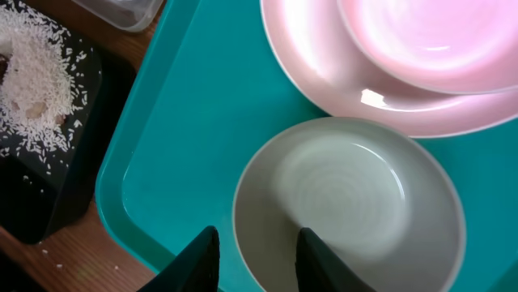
(1) Pulling the bowl seen at (341, 178) toward the side edge of the photo it's farthest from: left or right?
Solution: Left
(2) Hooking the bowl seen at (341, 178) and towing it leftward across the picture would take it which way, away from the centre or toward the centre?
Solution: Toward the centre
